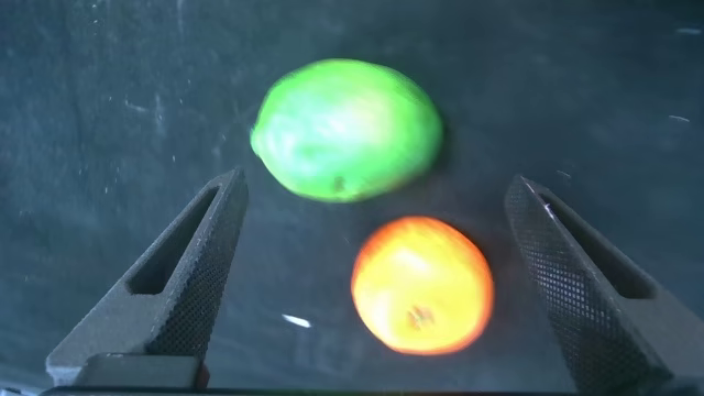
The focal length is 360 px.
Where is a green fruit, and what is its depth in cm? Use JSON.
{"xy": [348, 131], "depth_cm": 13.5}
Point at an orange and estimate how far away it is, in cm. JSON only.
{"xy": [421, 276], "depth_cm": 17.3}
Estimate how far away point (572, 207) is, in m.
0.194
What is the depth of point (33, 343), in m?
0.333
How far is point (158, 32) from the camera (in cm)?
18.6
